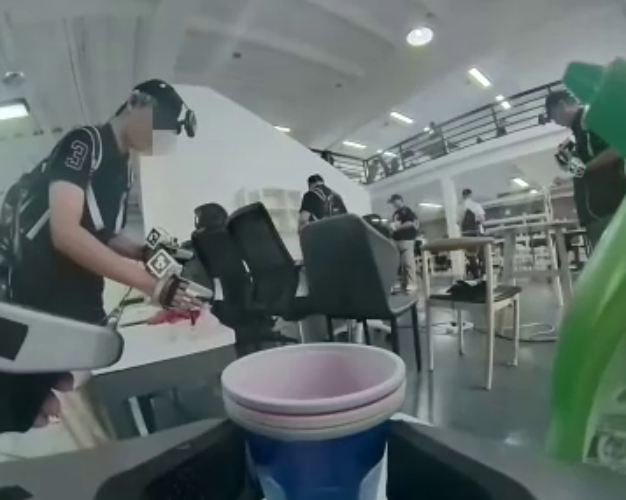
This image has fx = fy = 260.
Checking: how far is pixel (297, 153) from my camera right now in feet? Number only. 14.6
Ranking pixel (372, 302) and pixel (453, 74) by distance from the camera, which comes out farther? pixel (453, 74)
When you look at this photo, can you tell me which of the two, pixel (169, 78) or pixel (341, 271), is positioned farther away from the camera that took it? pixel (169, 78)
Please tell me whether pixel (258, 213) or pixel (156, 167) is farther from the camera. pixel (156, 167)
